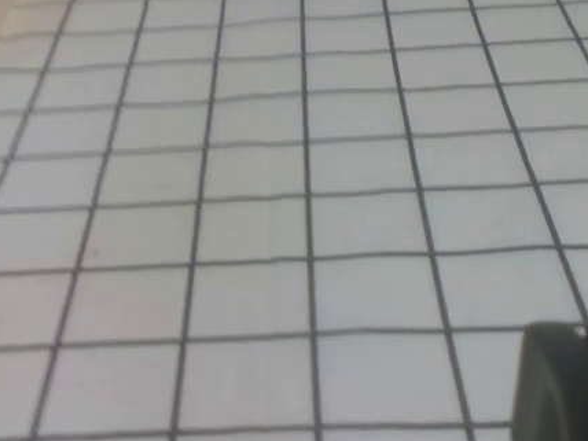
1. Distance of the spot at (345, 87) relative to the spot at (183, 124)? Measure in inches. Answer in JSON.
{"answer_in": 3.3}
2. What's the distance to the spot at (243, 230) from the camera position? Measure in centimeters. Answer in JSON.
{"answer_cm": 34.6}
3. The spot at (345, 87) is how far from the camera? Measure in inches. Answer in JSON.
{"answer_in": 16.7}
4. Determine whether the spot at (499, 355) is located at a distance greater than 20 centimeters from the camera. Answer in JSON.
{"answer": true}
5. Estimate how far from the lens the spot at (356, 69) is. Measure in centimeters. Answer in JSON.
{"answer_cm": 43.8}
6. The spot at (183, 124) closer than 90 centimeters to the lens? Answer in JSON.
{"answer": true}
